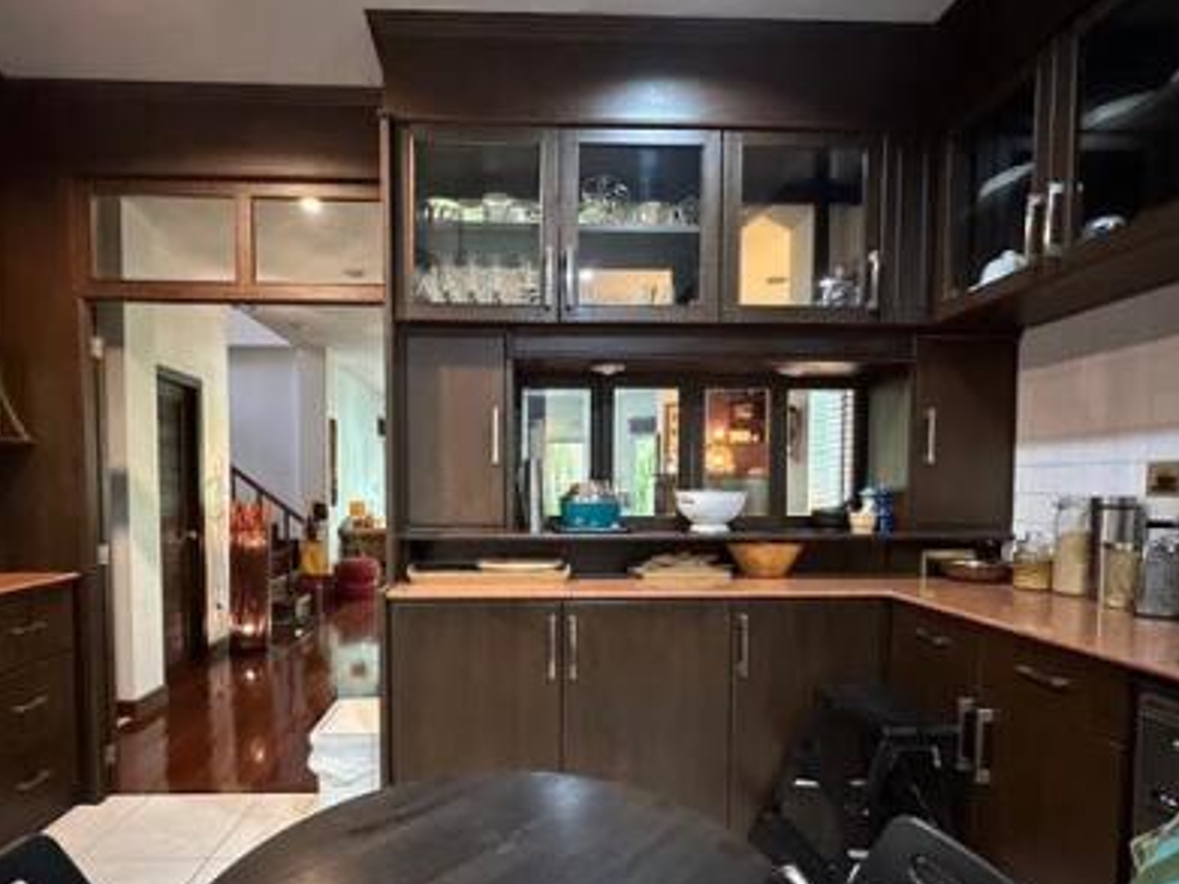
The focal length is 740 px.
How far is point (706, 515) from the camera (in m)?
2.86
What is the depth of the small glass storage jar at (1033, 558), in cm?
249.7
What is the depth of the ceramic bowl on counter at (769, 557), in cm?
283.4
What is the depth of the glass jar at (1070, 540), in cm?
233.8
